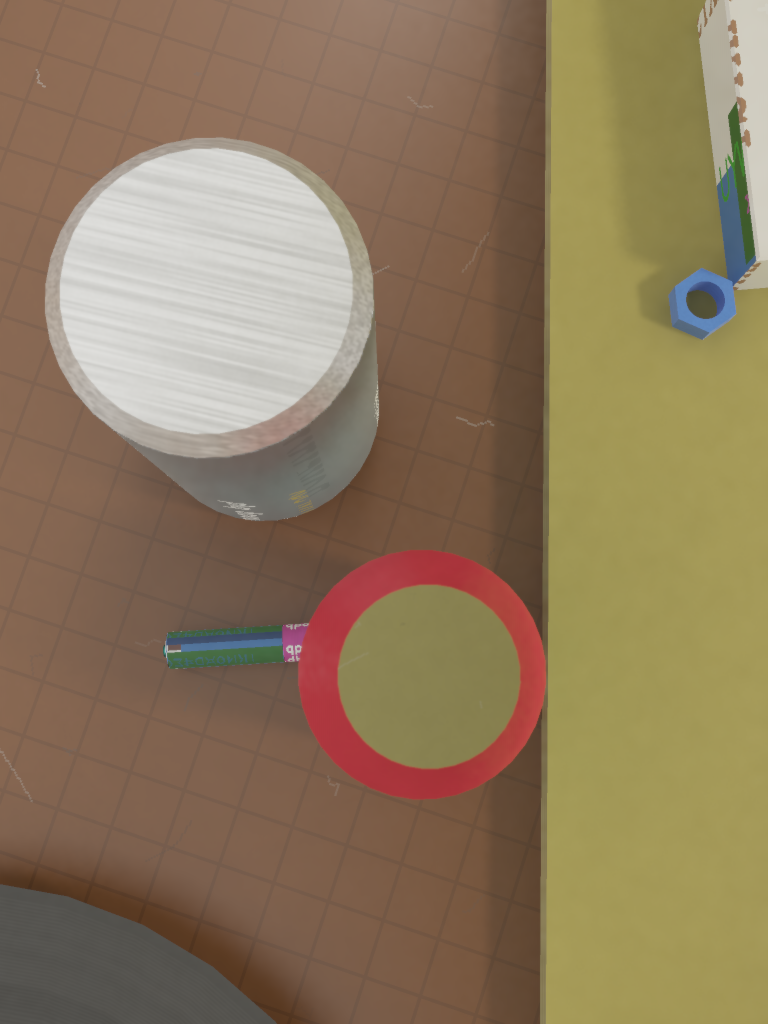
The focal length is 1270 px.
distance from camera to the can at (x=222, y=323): 0.25 m
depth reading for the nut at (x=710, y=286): 0.36 m
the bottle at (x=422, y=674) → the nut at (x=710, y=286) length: 0.19 m
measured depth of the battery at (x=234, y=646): 0.35 m
